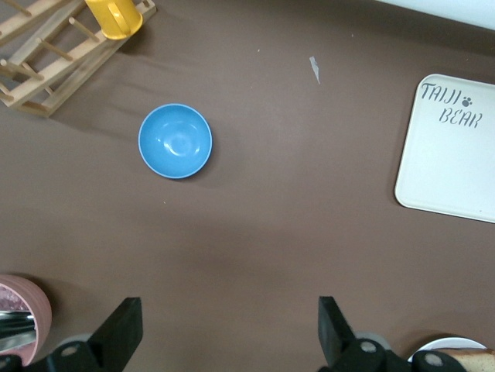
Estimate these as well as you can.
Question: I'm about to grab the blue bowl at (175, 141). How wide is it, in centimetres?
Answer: About 13.4 cm.

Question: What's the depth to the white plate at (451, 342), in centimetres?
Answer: About 60.6 cm.

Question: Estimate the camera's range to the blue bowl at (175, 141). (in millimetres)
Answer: About 581 mm.

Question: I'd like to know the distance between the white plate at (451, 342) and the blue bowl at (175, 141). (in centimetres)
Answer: About 68.7 cm.

